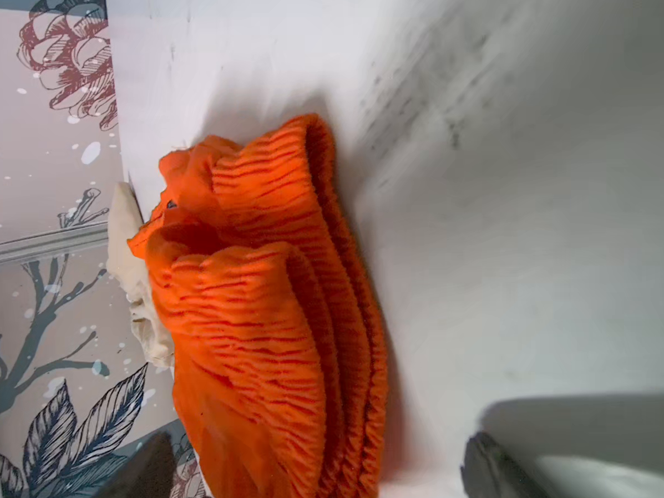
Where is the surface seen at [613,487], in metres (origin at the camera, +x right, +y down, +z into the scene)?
(0.055, 0.044, 0.076)

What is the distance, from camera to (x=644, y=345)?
66mm

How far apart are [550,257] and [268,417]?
93mm

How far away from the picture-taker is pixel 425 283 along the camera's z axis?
4.18 inches

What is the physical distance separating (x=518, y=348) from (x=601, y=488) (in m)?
0.03

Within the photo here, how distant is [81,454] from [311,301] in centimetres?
89.8

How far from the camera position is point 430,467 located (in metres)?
0.12

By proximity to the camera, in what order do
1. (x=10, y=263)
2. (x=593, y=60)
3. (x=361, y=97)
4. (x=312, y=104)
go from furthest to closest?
1. (x=10, y=263)
2. (x=312, y=104)
3. (x=361, y=97)
4. (x=593, y=60)

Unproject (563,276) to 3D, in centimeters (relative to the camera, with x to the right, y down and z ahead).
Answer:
(4.5, 0.5, 7.4)

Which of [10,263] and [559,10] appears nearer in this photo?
[559,10]

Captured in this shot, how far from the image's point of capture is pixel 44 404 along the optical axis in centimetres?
76.2

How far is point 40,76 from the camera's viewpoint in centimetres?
53.2

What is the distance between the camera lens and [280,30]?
0.13 meters

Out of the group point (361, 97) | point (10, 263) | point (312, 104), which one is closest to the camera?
point (361, 97)

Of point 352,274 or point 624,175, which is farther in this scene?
point 352,274

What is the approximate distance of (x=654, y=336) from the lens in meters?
0.06

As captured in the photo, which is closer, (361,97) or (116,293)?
(361,97)

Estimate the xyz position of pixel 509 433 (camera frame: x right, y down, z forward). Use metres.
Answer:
(0.043, 0.042, 0.094)

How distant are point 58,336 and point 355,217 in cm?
94.4

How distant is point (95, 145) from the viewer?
687 mm

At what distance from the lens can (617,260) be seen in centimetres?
6.6

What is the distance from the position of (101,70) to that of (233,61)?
1.736ft
